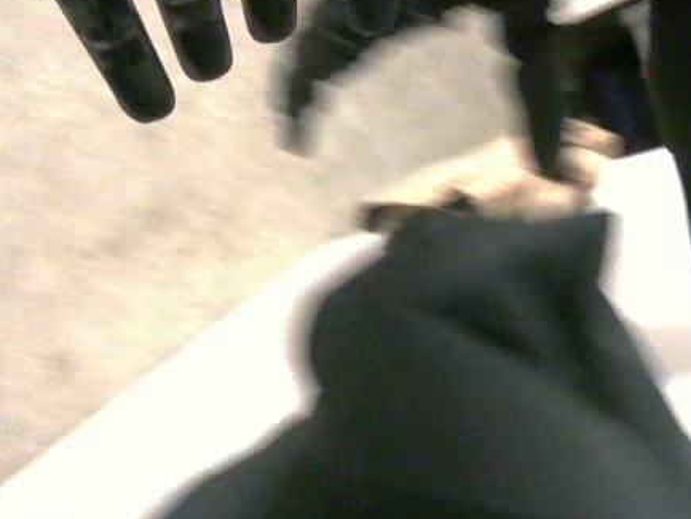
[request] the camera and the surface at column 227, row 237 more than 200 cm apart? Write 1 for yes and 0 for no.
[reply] 0
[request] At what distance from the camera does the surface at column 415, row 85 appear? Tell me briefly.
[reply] The camera is separated from the surface at column 415, row 85 by 122.1 cm.
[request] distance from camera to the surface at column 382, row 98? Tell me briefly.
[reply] Measured from the camera, the surface at column 382, row 98 is 114.2 cm away.
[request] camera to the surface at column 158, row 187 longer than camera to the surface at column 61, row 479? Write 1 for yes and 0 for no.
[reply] 1
